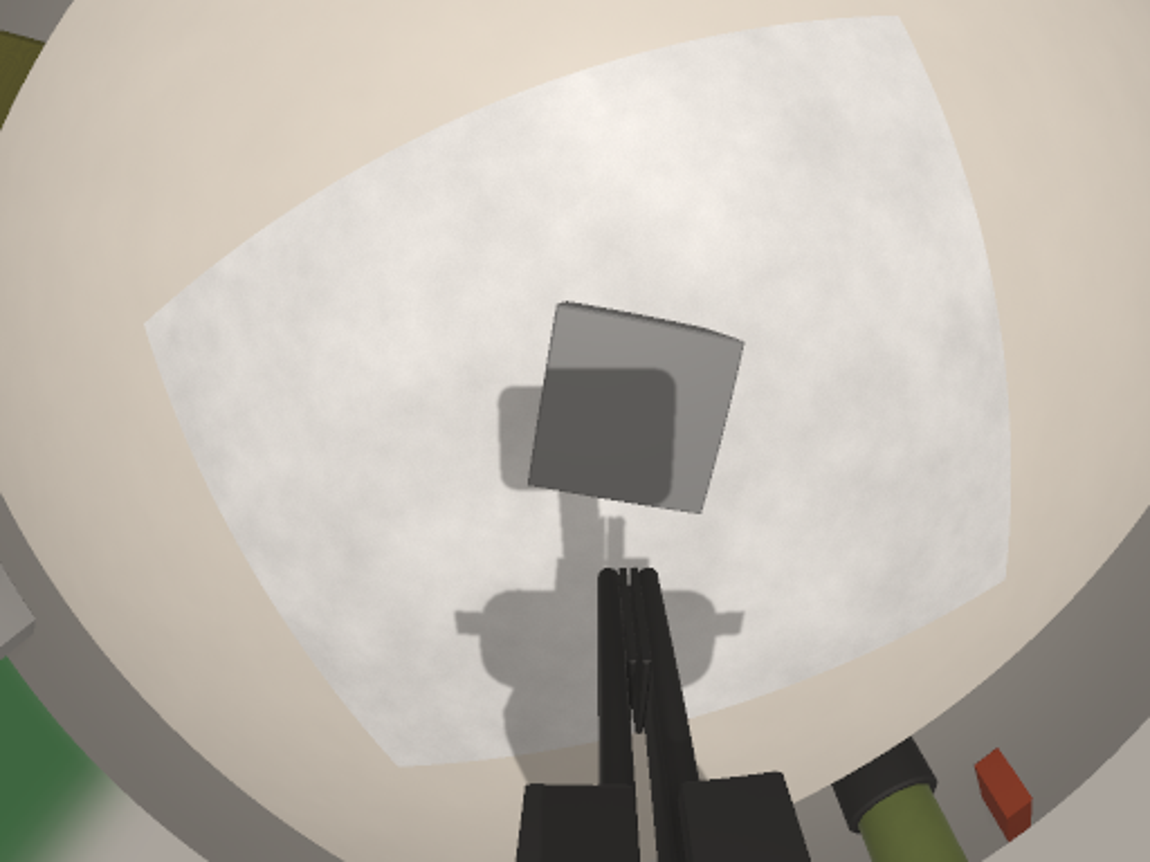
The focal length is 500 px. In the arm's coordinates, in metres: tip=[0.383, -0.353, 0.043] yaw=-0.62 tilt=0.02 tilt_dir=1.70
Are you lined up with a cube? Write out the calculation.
Cube: at (632, 407)
Spot straight below the gripper: (614, 471)
Offset right in the image ≈ 0.003 m
Offset up in the image ≈ 0.044 m
Image right, in the arm's axes = (cos(yaw), sin(yaw)) = (cos(-0.62), sin(-0.62)) = (0.814, -0.581)
Image up, in the arm's axes = (-sin(yaw), cos(yaw)) = (0.581, 0.814)
Move = offset right × image right + offset up × image up = 0.003 × (0.814, -0.581) + 0.044 × (0.581, 0.814) = (0.028, 0.034) m
Target = tip + move = (0.383, -0.353) + (0.028, 0.034) = (0.411, -0.319) m
Length of the move = √(0.028² + 0.034²) = 0.044 m
Lined up (within 0.02 m)? 0.044 ≥ 0.02, so no
